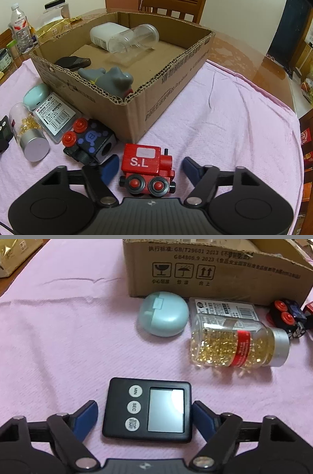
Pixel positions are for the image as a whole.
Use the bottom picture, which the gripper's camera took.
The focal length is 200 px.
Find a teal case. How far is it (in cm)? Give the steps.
Location: (162, 314)
Opposite edges: (140, 308), (187, 321)
Span in pixels = √((187 − 140)² + (321 − 308)²) = 49 px
Physical span ≈ 5.0 cm
Depth = focal length × physical span / span in pixels = 200 × 5.0 / 49 = 20.4 cm
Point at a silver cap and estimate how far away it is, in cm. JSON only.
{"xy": [280, 347], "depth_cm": 15.0}
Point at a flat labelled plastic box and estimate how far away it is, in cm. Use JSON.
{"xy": [224, 309], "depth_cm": 20.9}
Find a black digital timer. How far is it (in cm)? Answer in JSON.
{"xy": [147, 411], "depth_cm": 14.7}
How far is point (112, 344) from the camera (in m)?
0.19
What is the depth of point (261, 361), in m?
0.15
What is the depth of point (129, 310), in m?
0.22
